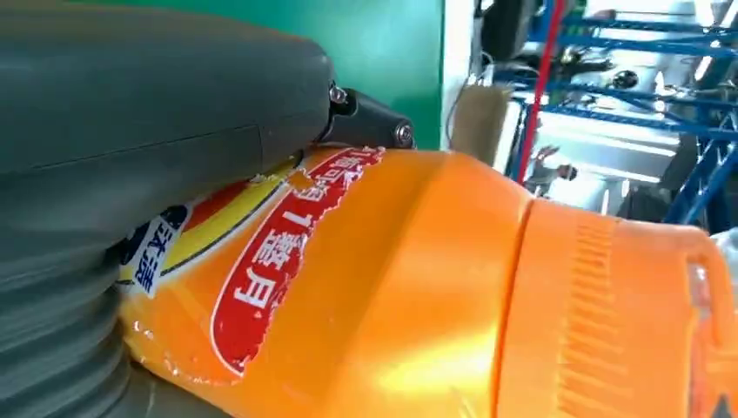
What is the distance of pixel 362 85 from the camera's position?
53.7 centimetres
